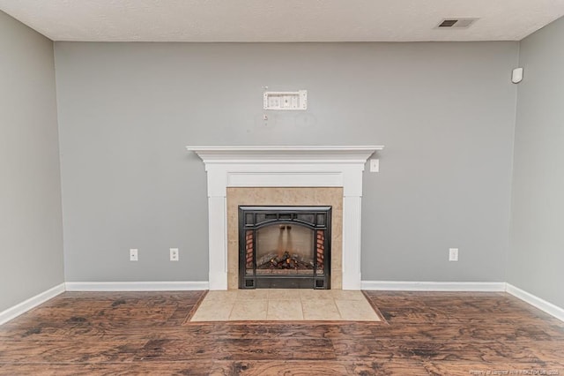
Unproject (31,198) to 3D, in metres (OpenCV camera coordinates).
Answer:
(-2.15, 0.09, 2.65)

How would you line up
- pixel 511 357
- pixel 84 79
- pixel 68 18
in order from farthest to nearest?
1. pixel 84 79
2. pixel 68 18
3. pixel 511 357

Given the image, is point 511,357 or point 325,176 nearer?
point 511,357

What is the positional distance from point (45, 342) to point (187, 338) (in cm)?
96

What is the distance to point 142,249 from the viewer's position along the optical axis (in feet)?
10.0

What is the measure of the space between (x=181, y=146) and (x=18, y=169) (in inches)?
50.9

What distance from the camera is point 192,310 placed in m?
2.61

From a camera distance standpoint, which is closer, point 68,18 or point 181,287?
point 68,18

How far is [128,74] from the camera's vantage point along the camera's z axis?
9.66ft

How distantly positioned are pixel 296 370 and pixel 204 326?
854 mm

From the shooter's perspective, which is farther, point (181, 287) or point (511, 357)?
point (181, 287)

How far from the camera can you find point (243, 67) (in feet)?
9.70

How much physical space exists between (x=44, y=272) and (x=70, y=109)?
1.54 meters

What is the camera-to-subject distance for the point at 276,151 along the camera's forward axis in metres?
2.88

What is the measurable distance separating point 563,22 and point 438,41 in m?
0.89

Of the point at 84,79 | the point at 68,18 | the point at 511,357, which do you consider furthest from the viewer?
the point at 84,79

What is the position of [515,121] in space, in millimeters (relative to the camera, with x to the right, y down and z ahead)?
(2232, -635, 2941)

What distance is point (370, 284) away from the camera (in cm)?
307

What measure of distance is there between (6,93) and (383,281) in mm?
3645

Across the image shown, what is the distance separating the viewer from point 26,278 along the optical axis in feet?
8.59

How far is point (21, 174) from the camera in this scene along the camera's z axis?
2555 mm

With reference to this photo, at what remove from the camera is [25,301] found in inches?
102

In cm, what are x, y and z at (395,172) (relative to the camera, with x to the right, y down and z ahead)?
(111, -15, 302)
